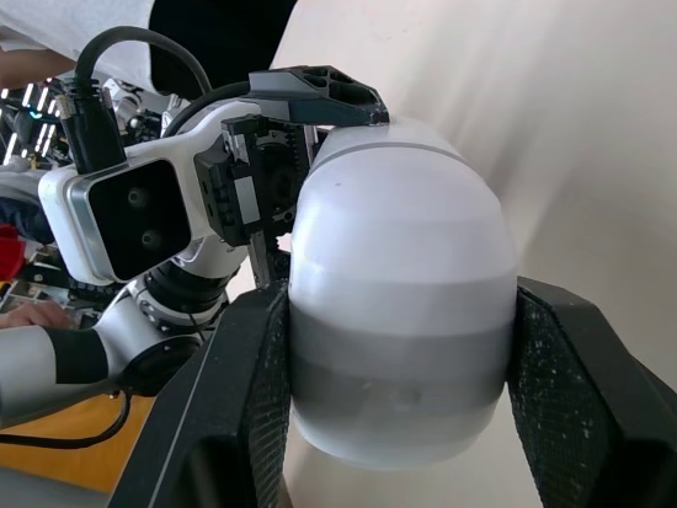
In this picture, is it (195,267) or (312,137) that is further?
(195,267)

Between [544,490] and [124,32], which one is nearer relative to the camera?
[544,490]

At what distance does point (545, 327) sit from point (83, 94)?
0.161 metres

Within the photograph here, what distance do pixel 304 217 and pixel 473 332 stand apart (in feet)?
0.118

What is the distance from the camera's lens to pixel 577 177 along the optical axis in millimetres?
209

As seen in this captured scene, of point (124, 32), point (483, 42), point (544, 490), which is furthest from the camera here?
point (483, 42)

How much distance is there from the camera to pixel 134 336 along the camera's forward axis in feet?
1.102

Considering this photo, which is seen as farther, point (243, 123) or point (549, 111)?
point (549, 111)

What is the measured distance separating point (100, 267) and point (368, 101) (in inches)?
4.27

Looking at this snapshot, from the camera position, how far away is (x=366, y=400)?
3.17 inches

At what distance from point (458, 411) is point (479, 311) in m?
0.018

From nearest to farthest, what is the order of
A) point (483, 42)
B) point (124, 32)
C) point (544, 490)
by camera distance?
point (544, 490), point (124, 32), point (483, 42)

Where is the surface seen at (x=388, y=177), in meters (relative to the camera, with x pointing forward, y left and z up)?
(0.089, -0.009, 0.014)

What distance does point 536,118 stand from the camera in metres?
0.245

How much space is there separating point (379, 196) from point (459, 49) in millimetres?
282

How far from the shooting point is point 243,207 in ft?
0.606

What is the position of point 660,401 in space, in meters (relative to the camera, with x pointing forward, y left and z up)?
(0.060, -0.041, -0.019)

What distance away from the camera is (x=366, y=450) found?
87 millimetres

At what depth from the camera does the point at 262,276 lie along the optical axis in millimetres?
188

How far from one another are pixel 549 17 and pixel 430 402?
258 millimetres

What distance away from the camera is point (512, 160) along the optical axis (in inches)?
9.89

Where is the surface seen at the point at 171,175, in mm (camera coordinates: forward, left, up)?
(177, 61, 29)

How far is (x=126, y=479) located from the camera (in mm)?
59
